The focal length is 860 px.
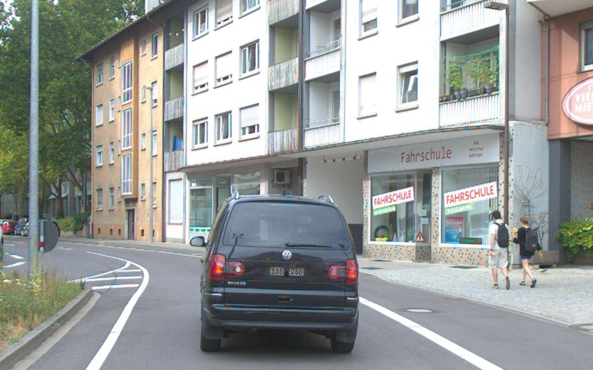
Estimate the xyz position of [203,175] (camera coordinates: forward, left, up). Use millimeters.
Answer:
(45687, 4854, 488)

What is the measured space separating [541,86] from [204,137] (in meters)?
24.1

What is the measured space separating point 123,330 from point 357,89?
883 inches

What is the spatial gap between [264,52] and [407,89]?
11032 millimetres

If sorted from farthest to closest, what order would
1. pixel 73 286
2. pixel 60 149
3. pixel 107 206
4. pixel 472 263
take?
pixel 60 149 > pixel 107 206 > pixel 472 263 > pixel 73 286

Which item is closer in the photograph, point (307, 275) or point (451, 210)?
point (307, 275)

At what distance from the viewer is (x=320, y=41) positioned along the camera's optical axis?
118ft

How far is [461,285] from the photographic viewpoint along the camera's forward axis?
65.3 feet

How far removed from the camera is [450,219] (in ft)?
89.8

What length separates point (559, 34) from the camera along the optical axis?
81.7ft

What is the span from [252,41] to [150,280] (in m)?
23.8

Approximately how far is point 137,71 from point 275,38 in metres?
18.4

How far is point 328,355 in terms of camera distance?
366 inches

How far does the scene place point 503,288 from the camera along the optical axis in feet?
61.8

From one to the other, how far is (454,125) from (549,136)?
2.80 m

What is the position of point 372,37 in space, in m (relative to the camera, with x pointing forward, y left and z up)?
(31.44, -2.75, 5.08)

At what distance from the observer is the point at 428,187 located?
29.6 meters

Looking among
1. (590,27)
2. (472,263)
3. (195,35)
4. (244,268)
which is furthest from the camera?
(195,35)

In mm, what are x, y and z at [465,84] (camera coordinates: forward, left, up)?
(26437, -5182, 2936)

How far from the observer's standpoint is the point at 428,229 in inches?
1156

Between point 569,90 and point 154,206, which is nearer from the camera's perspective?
point 569,90

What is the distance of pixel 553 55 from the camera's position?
25.1 m

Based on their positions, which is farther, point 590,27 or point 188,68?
point 188,68
